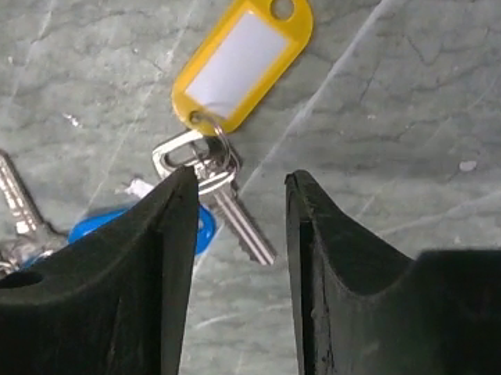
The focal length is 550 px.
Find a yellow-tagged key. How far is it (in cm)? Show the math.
Pixel: (257, 39)
Edges: (211, 33), (274, 83)
Size in the image = sqrt((274 - 211)^2 + (83 - 33)^2) = 80 px
Real size ≈ 2.2 cm
Distance from the camera = focal length * real size / size in the image = 550 * 2.2 / 80 = 15.1 cm
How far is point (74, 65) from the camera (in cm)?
15.5
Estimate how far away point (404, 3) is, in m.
0.14
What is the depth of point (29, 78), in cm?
15.8
